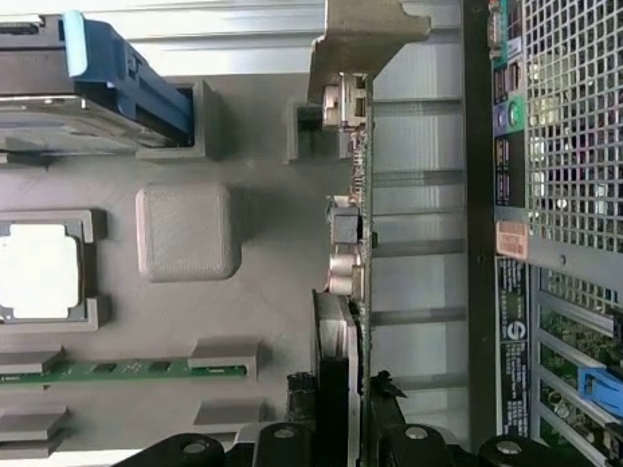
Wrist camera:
In this photo, of the gpu @ x=347, y=239 and the silver bracket @ x=360, y=16, the more distant one is the gpu.
The z-distance from the camera to the surface at x=368, y=438 is 0.134 m.
The surface at x=355, y=373 is at a depth of 0.138 m.
